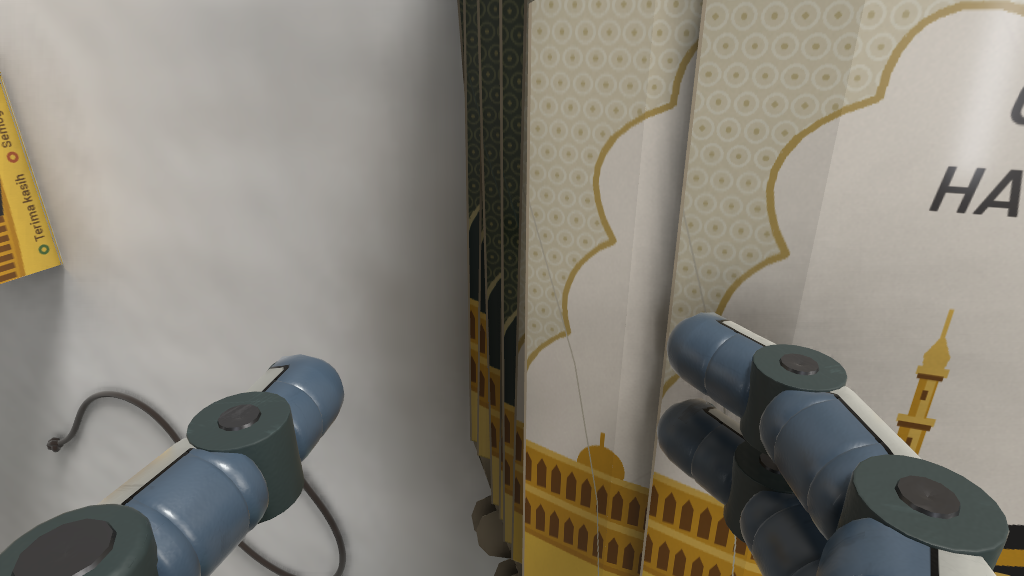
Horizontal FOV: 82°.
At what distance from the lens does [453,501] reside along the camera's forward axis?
0.260 meters

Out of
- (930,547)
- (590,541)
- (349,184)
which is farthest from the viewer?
(349,184)

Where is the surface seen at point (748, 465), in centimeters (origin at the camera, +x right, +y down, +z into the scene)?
(4.0, 3.0, 10.0)

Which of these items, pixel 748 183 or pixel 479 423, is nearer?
pixel 748 183

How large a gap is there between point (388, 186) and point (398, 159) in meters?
0.011

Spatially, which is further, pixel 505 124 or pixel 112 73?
pixel 112 73

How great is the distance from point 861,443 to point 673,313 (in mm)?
52

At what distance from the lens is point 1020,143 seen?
9.2cm

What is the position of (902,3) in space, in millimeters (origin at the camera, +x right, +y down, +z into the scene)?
(59, -43, 89)

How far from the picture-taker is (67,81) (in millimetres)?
235

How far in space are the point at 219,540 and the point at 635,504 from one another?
0.101m

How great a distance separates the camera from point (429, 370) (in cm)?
23.2

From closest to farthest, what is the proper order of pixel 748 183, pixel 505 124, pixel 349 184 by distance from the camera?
pixel 748 183
pixel 505 124
pixel 349 184

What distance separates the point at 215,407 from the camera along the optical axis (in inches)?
3.84

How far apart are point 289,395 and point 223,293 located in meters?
0.174

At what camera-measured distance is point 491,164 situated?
0.148m

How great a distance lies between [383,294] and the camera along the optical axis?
0.225 metres

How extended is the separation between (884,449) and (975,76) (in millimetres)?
60

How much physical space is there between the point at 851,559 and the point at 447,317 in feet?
0.555

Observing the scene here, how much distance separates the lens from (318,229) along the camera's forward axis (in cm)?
22.3

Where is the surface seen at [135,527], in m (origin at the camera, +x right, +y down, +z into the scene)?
(-0.047, 0.030, 0.073)

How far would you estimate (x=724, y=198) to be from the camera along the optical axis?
4.35 inches
